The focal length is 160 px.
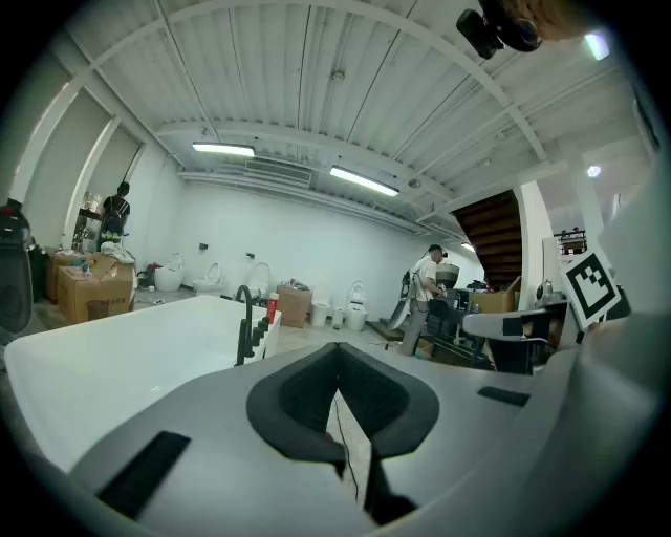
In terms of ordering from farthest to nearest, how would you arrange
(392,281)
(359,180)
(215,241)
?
(392,281) → (215,241) → (359,180)

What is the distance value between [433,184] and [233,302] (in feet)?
12.57

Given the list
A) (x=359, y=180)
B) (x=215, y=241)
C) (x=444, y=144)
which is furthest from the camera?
(x=215, y=241)

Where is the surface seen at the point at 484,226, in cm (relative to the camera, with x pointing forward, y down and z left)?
(301.0, -89.6, -356.0)

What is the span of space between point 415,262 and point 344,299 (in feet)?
8.46

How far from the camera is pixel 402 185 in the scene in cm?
324.1

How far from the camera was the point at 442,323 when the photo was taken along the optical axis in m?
2.69

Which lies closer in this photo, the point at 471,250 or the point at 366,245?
the point at 366,245

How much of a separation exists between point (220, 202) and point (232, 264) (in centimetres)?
171.8

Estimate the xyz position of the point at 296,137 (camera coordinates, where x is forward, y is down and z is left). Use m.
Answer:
(2.188, -2.056, 0.682)

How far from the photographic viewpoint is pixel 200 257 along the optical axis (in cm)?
338.8

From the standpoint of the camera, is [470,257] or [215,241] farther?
[470,257]

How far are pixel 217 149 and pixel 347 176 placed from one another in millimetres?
2569

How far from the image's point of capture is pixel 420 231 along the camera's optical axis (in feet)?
14.47

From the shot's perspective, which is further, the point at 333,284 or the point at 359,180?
the point at 333,284

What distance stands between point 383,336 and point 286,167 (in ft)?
14.35

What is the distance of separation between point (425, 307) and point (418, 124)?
2845 mm

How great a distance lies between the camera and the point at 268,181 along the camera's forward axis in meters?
3.38

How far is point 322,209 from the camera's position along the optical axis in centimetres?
414.1

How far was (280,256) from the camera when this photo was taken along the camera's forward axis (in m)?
3.85

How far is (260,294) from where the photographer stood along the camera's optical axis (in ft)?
9.12

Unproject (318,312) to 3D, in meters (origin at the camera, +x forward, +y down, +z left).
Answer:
(3.371, 1.067, 0.425)

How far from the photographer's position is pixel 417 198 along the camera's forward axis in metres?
3.52
